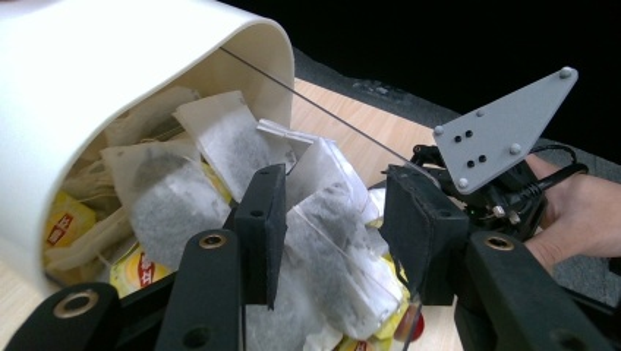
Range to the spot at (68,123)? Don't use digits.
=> Eight centimetres
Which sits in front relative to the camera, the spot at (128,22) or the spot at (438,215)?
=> The spot at (438,215)
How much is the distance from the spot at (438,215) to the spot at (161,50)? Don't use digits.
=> Nine centimetres
